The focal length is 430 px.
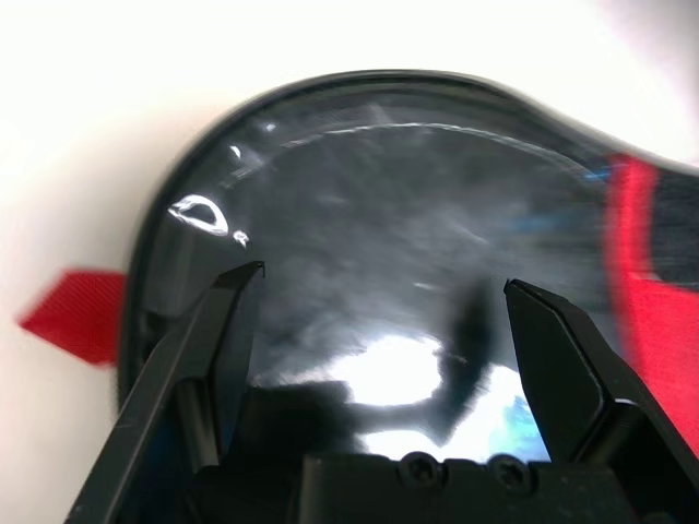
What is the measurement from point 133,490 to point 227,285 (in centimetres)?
5.1

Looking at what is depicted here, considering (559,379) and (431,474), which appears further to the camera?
(559,379)

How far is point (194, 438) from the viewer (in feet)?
0.27

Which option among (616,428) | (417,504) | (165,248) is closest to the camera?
(417,504)

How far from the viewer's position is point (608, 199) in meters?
0.17

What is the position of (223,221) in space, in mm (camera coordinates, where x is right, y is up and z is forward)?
(-41, 14, 141)

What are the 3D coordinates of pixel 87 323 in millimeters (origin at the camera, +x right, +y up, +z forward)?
(-87, -20, 143)

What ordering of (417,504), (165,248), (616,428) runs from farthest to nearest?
(165,248) > (616,428) > (417,504)

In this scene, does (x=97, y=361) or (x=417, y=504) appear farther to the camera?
(x=97, y=361)

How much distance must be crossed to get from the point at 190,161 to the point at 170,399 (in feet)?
0.30

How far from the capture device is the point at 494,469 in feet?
0.20

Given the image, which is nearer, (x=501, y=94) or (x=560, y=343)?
(x=560, y=343)

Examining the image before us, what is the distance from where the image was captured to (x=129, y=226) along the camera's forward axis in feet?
0.50

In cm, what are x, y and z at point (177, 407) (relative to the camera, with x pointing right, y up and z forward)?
(-3.0, -2.5, 7.5)

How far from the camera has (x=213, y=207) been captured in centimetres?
14.1

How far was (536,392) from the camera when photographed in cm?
10.6

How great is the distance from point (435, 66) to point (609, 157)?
8.3 centimetres

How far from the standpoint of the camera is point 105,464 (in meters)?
0.06

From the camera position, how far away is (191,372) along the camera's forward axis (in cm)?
7.7

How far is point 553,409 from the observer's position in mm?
97

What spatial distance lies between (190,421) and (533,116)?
0.17 metres

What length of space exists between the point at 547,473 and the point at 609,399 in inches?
1.05
